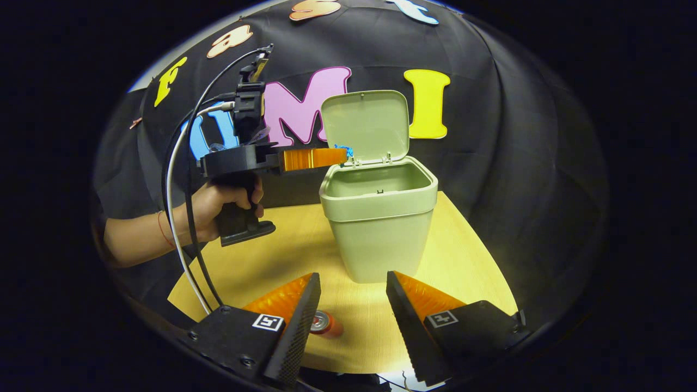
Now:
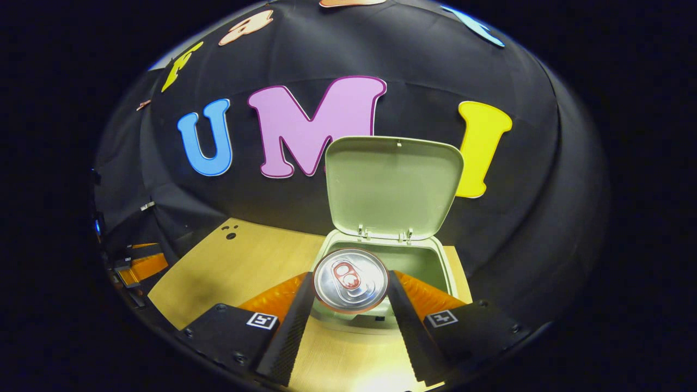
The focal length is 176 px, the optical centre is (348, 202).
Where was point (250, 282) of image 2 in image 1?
[269, 250]
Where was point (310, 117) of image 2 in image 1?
[301, 100]
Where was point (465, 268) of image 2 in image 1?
[461, 211]
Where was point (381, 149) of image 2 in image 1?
[351, 102]
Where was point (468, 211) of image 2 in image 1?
[440, 153]
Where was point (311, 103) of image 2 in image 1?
[299, 90]
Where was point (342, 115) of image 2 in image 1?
[324, 95]
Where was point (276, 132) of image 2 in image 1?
[276, 115]
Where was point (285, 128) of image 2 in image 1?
[282, 111]
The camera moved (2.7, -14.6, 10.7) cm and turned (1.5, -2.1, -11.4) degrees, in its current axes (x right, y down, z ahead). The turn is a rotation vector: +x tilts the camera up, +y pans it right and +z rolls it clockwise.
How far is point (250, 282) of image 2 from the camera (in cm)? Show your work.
Match in image 1: (269, 250)
Lens distortion: too large to triangulate
Depth ≈ 44.9 cm
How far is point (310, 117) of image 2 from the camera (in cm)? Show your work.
Match in image 1: (301, 100)
Lens distortion: too large to triangulate
Depth ≈ 35.1 cm
